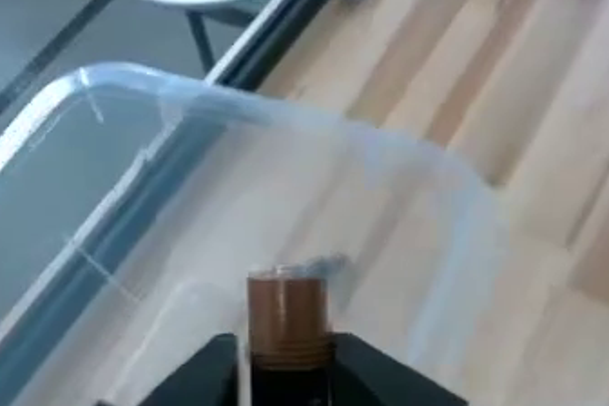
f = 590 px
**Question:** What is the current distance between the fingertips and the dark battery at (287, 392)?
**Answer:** Approx. 1.1 cm.

